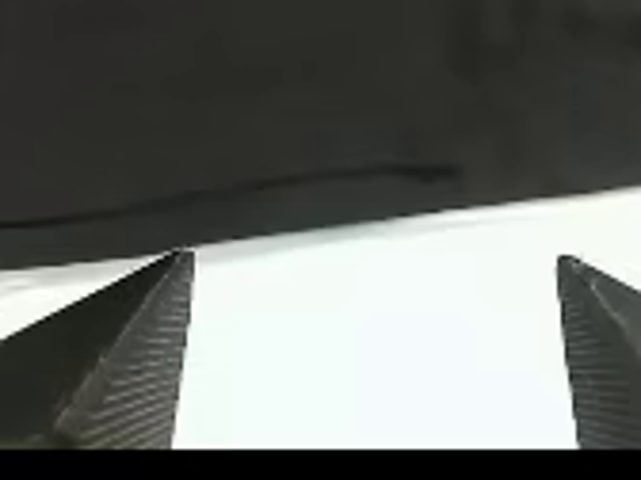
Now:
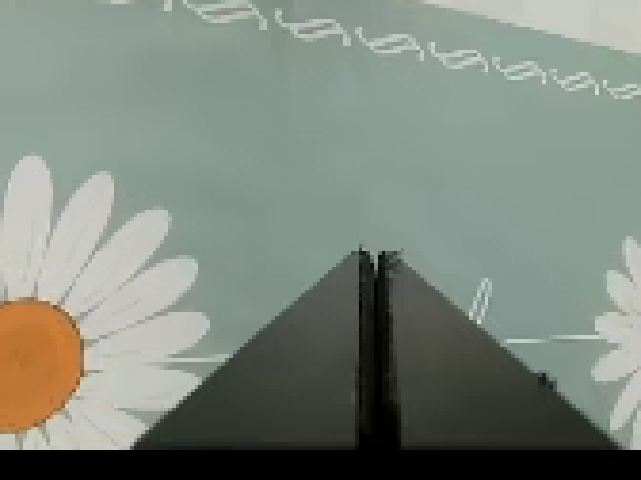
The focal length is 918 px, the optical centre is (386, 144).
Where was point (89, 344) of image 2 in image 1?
out of view
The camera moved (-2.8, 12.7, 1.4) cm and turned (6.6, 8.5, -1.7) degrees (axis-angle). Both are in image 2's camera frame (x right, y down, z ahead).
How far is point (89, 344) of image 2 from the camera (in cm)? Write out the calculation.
In image 1: out of view, so can't triangulate
Depth ≈ 27.6 cm
